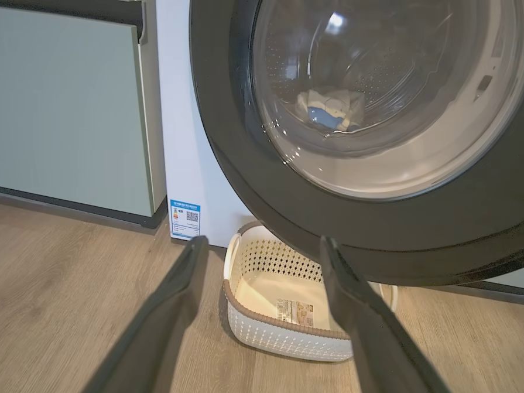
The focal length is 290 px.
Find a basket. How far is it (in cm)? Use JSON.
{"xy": [280, 276], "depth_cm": 64.7}
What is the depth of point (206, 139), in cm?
49.8
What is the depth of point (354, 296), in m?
0.070
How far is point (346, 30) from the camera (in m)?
0.383
